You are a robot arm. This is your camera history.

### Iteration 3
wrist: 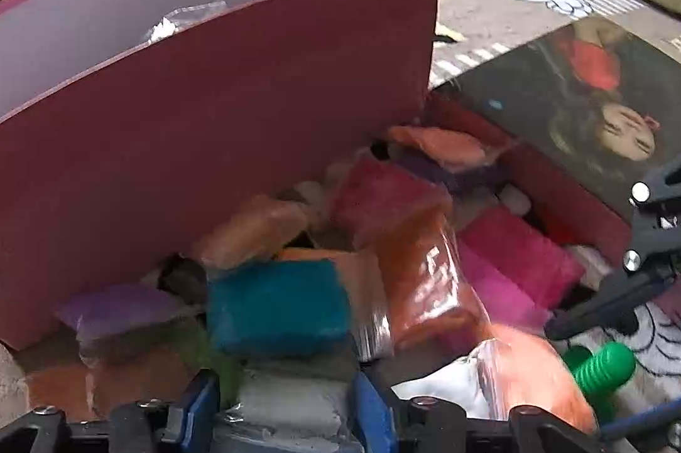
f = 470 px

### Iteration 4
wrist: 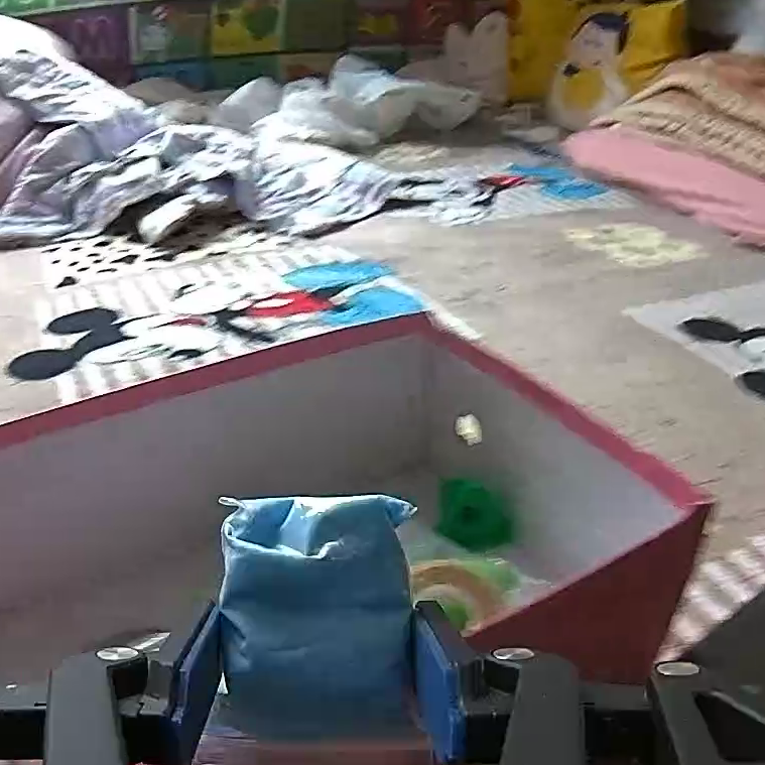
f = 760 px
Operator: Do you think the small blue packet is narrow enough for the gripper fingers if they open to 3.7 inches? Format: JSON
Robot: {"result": true}
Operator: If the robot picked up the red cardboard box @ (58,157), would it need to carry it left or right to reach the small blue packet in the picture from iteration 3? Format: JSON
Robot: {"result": "right"}
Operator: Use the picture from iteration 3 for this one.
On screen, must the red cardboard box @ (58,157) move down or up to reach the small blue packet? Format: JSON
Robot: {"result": "down"}
